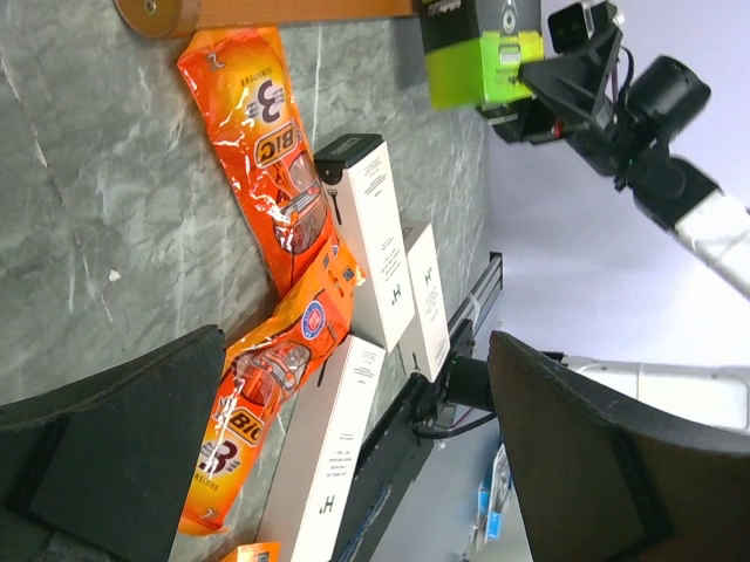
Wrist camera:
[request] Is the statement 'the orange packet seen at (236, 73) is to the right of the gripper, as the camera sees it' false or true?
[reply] False.
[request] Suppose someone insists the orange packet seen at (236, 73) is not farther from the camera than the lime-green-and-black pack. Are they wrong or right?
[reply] Right.
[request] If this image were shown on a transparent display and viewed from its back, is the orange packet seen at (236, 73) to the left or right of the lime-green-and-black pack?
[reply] Right.
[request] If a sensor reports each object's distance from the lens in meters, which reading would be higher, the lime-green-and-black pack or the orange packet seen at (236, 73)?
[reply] The lime-green-and-black pack.
